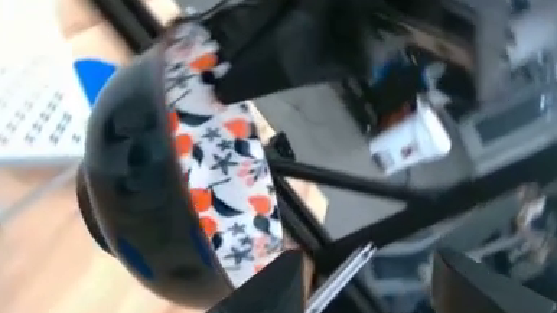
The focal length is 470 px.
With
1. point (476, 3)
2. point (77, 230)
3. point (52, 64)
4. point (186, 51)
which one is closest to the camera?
point (476, 3)

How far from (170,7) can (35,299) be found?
52.3 cm

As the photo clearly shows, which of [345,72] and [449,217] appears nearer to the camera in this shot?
[345,72]

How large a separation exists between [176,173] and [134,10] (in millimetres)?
604

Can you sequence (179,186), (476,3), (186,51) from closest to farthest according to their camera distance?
(179,186)
(476,3)
(186,51)

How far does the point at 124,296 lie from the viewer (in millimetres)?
463

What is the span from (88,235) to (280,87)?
31.5 cm

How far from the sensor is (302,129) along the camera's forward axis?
307.2cm

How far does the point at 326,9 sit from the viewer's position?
219 mm

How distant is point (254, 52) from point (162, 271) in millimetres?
114

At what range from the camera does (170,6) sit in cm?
78.5

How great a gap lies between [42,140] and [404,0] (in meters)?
0.23

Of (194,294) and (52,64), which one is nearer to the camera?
(194,294)

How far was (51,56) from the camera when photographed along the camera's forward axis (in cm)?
34.6

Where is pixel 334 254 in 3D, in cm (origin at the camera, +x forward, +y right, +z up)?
(76.1, 9.3, -16.3)

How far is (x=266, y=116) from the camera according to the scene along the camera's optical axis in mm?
2753

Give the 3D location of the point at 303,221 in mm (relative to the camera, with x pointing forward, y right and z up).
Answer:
(785, 44, -110)

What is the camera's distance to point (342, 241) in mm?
752

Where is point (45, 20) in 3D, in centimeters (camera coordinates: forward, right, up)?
(35.9, -16.4, 9.5)

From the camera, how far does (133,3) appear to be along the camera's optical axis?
2.239 ft

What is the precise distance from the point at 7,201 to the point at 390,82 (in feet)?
13.15

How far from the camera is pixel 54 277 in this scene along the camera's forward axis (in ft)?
1.37
